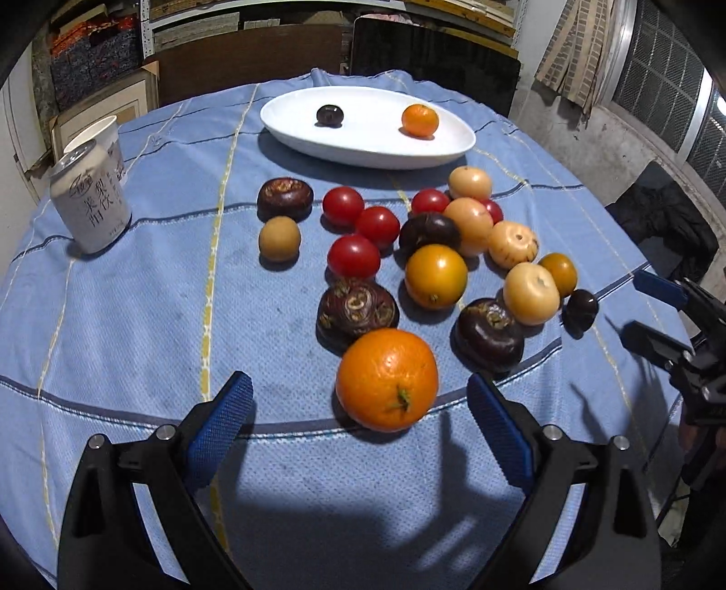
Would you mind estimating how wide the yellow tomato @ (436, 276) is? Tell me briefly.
The yellow tomato @ (436, 276) is roughly 3.7 cm across.
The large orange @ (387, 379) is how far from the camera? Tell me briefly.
From the lens, the large orange @ (387, 379) is about 10.3 cm away.
